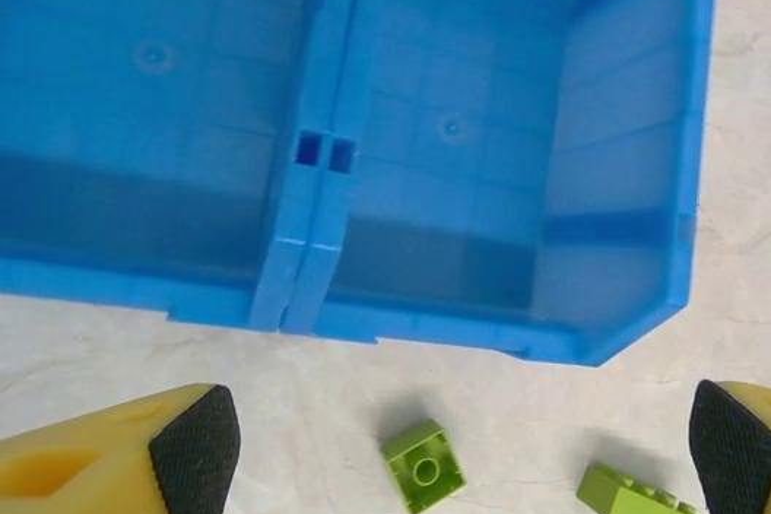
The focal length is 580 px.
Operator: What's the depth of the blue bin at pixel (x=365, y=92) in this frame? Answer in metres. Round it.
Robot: It's roughly 0.19 m from the lens.
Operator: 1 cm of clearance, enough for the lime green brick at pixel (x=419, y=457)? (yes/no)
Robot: no
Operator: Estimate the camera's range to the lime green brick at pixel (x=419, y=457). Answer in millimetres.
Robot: 276 mm or so.
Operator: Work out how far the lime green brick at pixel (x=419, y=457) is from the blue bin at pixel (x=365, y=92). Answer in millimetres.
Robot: Close to 182 mm.
